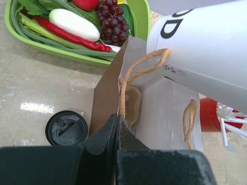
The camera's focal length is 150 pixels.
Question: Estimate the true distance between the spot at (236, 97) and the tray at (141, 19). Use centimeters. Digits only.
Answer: 47.2

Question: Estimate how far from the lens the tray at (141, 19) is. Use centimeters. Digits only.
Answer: 50.3

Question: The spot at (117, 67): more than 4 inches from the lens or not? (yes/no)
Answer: Yes

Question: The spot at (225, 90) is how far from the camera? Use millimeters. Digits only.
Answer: 108

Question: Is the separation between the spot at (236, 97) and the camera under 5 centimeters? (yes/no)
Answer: No

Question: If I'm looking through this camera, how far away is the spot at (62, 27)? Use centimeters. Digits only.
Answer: 37.4

